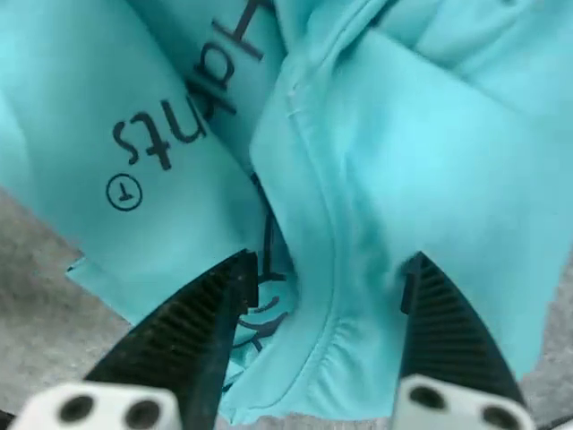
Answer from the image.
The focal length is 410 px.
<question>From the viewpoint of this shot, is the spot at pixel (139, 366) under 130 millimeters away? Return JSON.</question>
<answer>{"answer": true}</answer>
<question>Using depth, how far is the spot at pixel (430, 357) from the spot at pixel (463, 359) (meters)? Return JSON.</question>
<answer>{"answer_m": 0.007}</answer>
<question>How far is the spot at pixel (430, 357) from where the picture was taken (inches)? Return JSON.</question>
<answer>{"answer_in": 3.4}</answer>
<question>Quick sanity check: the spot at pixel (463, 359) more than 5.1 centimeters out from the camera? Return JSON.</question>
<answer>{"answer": true}</answer>
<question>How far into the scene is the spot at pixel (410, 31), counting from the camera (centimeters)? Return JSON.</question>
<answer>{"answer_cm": 12.2}</answer>
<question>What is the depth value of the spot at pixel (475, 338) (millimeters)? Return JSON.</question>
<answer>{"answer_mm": 93}</answer>
